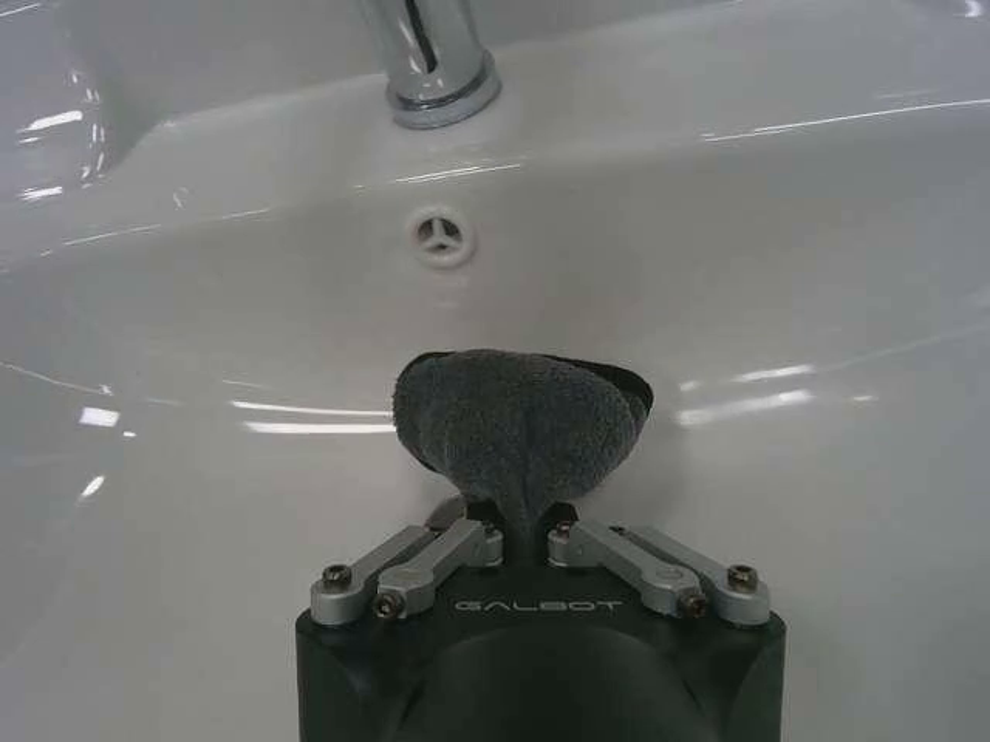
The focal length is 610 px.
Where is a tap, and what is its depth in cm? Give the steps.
Location: (441, 73)
Opposite edges: (386, 67), (478, 41)
Span in pixels = sqrt((478 - 386)^2 + (67 - 41)^2) = 96 px
Physical span: about 4.0 cm
Distance from the camera = focal length * physical span / span in pixels = 610 * 4.0 / 96 = 25.4 cm
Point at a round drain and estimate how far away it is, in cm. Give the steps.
Location: (441, 235)
Opposite edges: (427, 207), (456, 266)
Span in pixels = sqrt((456 - 427)^2 + (266 - 207)^2) = 66 px
Physical span: about 2.7 cm
Distance from the camera = focal length * physical span / span in pixels = 610 * 2.7 / 66 = 25.0 cm
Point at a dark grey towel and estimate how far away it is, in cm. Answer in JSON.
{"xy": [528, 432], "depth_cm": 16.7}
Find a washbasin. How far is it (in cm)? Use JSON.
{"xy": [723, 200], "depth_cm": 22.2}
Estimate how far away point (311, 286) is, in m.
0.274
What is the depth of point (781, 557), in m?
0.223
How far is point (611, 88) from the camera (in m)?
0.247
